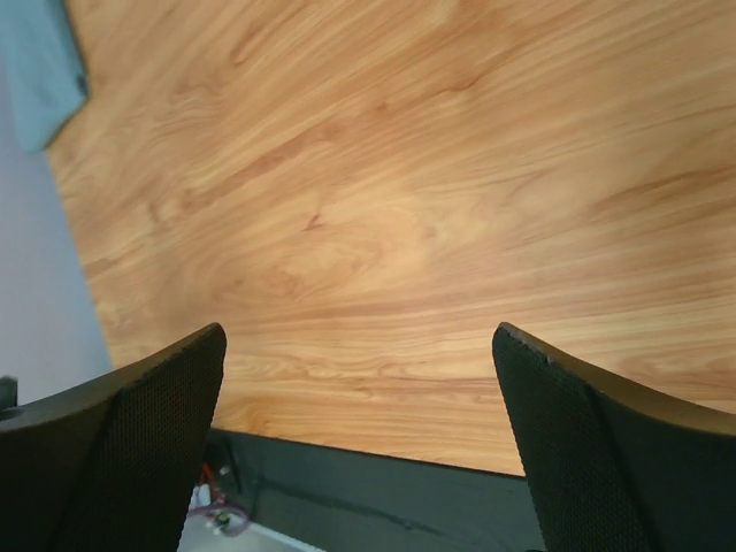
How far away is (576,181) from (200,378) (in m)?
0.204

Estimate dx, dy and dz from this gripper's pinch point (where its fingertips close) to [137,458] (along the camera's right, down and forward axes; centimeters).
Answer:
(-4.6, 1.8, -5.7)

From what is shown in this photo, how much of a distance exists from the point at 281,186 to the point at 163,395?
295 millimetres

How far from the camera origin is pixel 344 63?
0.308 m

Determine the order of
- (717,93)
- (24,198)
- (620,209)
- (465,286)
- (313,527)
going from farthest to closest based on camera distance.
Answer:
1. (24,198)
2. (313,527)
3. (465,286)
4. (620,209)
5. (717,93)

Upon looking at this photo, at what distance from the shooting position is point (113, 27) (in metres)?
0.502

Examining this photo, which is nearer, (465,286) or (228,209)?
(465,286)

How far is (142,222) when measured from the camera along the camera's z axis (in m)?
0.567

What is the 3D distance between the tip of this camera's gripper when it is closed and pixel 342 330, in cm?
22.6

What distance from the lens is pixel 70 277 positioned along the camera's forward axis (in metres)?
0.780

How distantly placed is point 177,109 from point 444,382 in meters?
0.377

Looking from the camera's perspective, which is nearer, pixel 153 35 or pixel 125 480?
pixel 125 480

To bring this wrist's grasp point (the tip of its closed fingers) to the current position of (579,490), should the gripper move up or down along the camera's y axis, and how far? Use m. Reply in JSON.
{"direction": "down", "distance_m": 0.025}

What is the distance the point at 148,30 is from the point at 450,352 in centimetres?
44.3

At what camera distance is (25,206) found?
75.0cm

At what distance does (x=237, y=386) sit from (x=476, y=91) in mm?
403

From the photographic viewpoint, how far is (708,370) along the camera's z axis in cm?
21.2

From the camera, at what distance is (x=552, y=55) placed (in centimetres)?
22.4

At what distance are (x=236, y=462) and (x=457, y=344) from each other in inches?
14.77

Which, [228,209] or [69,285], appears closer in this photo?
[228,209]

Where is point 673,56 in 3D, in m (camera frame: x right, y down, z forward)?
(0.137, -0.096, 0.193)

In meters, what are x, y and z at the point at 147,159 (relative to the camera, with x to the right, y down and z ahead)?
(-0.253, -0.135, 0.520)

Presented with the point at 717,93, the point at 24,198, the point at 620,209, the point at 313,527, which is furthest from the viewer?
the point at 24,198

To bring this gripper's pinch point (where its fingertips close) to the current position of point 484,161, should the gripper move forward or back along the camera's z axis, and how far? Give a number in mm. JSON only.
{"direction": "forward", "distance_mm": 111}

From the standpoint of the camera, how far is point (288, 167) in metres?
0.368

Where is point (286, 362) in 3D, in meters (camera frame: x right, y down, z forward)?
(-0.074, 0.086, 0.434)

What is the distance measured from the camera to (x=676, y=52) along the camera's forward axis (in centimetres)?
19.3
